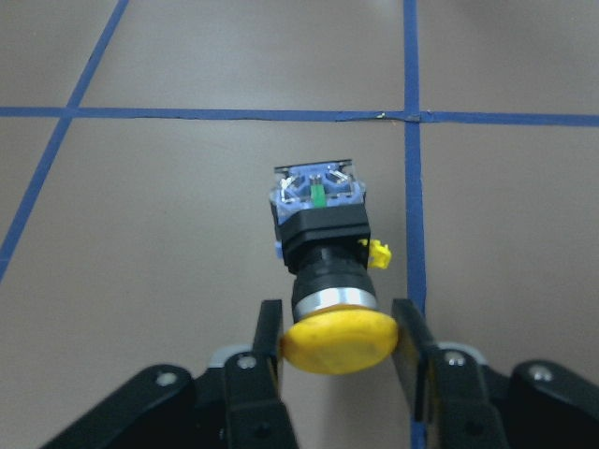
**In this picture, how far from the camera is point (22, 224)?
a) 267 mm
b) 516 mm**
a

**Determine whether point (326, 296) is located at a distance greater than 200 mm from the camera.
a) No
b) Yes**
a

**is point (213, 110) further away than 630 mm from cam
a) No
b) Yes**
a

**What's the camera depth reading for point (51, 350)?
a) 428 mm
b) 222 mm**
b

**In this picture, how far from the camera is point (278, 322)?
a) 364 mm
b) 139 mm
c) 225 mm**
b

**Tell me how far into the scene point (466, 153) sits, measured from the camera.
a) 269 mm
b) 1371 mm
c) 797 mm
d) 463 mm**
a

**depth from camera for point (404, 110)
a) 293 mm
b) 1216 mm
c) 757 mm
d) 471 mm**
a

